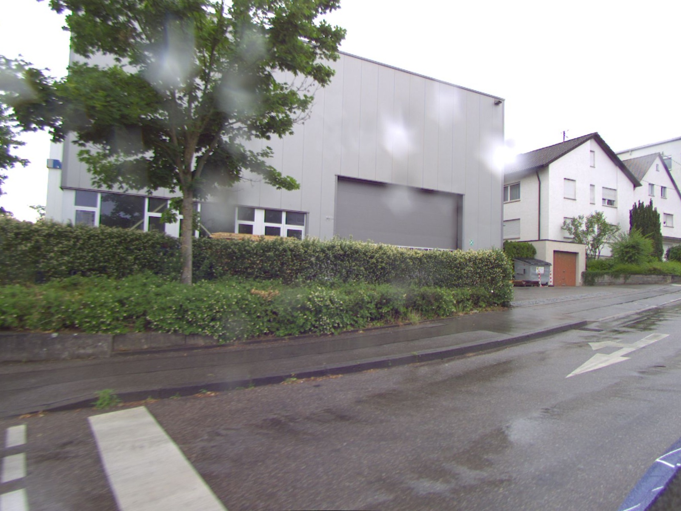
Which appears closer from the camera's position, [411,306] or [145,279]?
[145,279]

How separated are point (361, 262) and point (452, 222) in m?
15.1

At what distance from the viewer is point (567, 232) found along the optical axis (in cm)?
3030

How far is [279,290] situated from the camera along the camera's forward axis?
833cm

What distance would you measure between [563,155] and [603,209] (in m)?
4.52

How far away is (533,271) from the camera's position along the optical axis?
24.3 meters

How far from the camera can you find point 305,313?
7.70 metres

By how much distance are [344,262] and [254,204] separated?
9.70 meters

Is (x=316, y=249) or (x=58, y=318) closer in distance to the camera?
(x=58, y=318)

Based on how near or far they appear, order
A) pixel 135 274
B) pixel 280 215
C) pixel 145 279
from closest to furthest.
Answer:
pixel 145 279
pixel 135 274
pixel 280 215

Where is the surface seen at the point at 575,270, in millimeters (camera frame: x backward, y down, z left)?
(-27092, 909, -14861)

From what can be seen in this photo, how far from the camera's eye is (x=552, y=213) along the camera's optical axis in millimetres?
29694

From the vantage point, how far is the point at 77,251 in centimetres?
783

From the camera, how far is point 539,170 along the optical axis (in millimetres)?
30384

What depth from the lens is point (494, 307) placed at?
11.4 m

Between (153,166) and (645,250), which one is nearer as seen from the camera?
(153,166)

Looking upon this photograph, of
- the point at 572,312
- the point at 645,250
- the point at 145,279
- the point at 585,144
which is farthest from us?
the point at 585,144

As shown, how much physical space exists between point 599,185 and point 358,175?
72.1ft

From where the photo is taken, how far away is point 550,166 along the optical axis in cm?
2988

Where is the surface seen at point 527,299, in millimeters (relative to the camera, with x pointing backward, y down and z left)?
(-13782, 1361, -6029)

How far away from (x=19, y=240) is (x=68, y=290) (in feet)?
4.61

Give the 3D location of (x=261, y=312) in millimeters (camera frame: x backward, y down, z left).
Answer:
(-7467, 968, 1395)

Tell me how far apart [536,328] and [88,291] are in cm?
834
